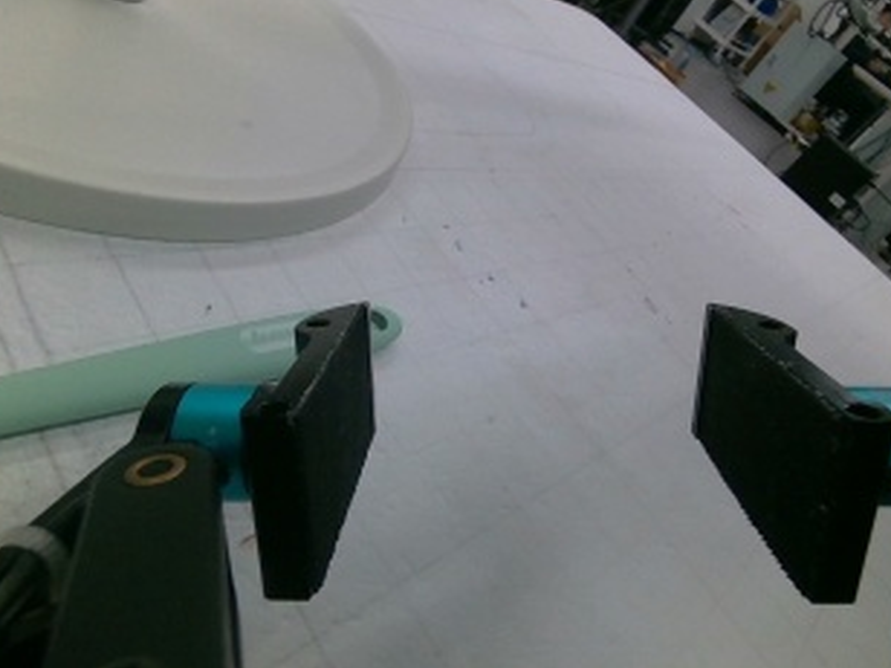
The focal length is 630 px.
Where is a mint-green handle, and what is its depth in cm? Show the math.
Location: (99, 386)
Opposite edges: (83, 360), (95, 416)
Apparent span = √((95 − 83)² + (416 − 360)²) = 57 px
Real span ≈ 1.1 cm
Depth = focal length × real span ÷ apparent span = 630 × 1.1 ÷ 57 = 12.2 cm
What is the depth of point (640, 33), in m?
3.68
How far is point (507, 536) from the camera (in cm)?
14.6
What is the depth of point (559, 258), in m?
0.25
